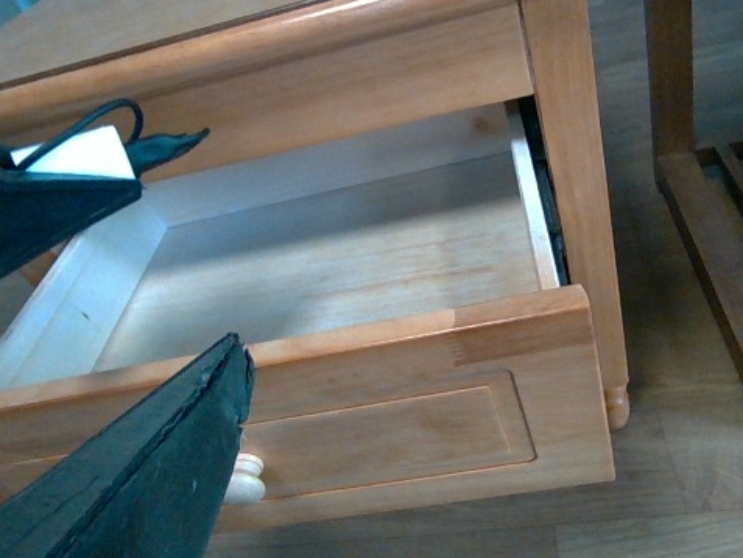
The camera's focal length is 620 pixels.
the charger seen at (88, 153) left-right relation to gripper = left
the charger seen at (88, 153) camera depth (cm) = 27.8
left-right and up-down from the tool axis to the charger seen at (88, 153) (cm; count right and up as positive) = [-16.7, -4.7]
